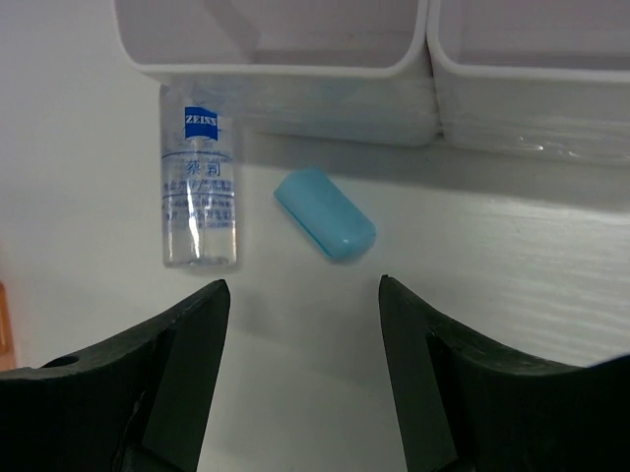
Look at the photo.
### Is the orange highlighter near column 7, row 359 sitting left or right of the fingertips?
left

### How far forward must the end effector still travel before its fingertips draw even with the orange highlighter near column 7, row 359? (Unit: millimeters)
15

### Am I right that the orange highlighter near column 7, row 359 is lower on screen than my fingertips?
yes

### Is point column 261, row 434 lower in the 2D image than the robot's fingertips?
yes

